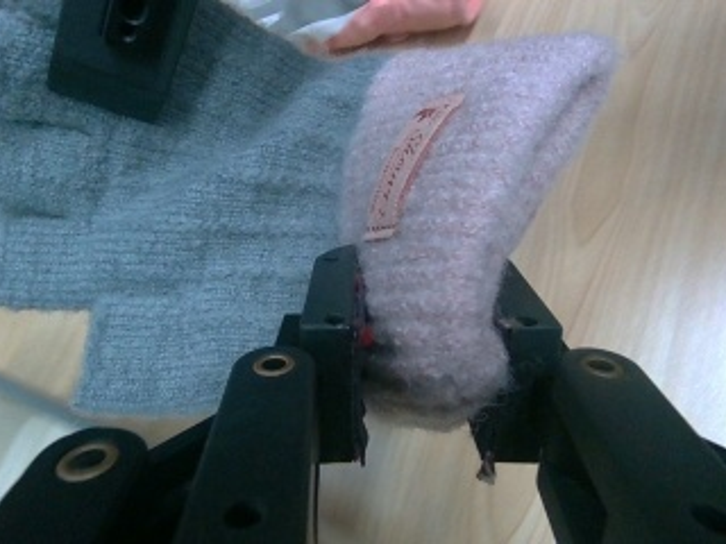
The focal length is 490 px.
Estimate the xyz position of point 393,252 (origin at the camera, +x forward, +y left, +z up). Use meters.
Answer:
(0.093, -0.006, 0.004)

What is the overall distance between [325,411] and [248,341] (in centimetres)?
4.2

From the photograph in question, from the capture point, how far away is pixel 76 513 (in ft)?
0.161

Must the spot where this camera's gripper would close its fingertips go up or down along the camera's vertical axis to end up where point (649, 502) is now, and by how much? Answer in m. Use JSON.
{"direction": "down", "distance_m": 0.016}

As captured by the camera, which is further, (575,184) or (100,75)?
(575,184)

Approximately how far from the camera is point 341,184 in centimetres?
12.8

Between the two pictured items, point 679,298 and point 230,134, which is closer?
point 230,134

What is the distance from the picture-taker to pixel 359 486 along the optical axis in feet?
0.766

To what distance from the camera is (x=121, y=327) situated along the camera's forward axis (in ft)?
0.393

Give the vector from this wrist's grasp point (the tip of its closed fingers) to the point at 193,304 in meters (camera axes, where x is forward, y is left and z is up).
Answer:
(0.008, 0.052, -0.002)

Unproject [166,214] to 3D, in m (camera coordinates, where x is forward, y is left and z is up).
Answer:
(0.127, 0.051, 0.015)

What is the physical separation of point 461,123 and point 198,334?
0.249 ft

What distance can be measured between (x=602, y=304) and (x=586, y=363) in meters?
0.178

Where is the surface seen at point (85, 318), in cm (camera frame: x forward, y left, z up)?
(33.3, 19.0, -3.2)

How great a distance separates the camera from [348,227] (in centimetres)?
11.5

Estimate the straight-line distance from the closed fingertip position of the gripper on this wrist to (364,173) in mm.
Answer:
32

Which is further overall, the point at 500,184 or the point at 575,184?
the point at 575,184

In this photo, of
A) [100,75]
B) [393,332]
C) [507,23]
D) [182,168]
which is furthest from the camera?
[507,23]

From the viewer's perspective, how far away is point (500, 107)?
92 mm

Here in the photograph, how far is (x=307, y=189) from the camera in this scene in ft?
0.433

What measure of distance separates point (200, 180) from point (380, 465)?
165mm

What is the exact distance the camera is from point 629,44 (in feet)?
0.936

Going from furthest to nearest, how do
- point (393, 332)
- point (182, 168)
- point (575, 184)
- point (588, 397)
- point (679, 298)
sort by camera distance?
point (575, 184) → point (679, 298) → point (182, 168) → point (393, 332) → point (588, 397)

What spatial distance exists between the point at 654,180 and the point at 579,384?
22.4 centimetres

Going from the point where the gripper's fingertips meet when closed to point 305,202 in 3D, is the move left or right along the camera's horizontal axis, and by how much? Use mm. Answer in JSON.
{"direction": "left", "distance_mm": 26}

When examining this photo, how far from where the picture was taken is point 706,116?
25.3 centimetres

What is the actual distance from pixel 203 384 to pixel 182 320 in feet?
0.056
